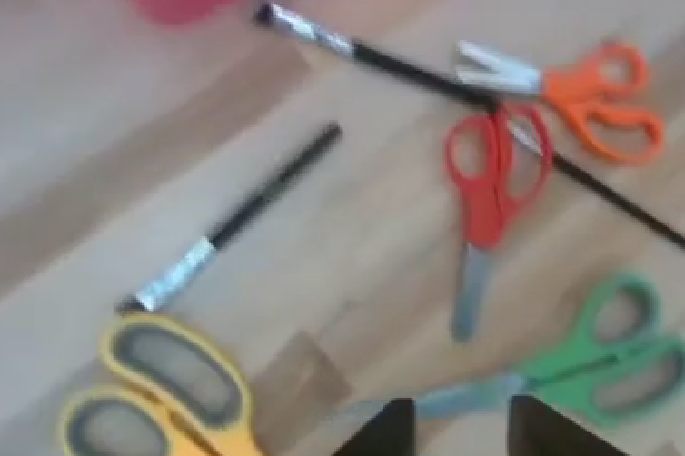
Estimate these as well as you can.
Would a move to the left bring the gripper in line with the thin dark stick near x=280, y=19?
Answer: Yep.
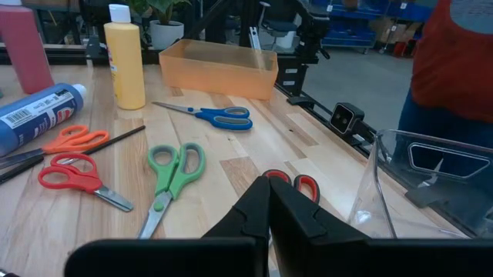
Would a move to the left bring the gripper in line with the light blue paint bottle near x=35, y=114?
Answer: Yep.
